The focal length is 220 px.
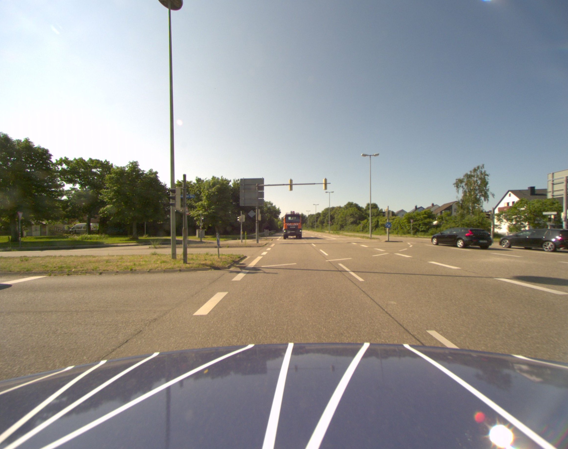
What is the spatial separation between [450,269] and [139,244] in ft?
90.7

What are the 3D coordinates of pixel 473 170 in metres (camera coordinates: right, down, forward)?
(33.94, -9.58, 39.18)

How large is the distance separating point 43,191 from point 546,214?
58.1 m

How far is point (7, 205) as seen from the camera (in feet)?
79.7

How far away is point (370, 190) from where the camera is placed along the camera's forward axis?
27223 mm

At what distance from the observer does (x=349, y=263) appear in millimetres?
9708

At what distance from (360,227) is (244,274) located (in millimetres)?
67675

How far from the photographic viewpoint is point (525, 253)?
12.7 m

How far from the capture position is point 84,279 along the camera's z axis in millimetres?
7713

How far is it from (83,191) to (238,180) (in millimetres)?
29595

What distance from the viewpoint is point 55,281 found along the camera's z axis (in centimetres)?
764

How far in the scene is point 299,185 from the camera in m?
23.7

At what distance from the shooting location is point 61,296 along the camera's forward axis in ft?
19.1

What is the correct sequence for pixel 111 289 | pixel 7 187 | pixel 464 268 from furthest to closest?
pixel 7 187 > pixel 464 268 > pixel 111 289

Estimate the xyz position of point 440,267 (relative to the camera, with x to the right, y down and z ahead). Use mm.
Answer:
(5922, 1617, 8222)

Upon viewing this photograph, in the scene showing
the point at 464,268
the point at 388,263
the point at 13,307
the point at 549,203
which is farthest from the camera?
the point at 549,203

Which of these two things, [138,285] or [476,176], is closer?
[138,285]

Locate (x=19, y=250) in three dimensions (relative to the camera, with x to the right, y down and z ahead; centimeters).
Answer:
(-2232, 224, 1972)

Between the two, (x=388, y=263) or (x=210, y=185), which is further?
(x=210, y=185)

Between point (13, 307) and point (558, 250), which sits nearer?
point (13, 307)

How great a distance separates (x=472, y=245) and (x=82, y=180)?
190ft

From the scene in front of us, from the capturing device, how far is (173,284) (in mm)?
6795

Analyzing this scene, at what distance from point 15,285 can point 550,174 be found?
33045 mm
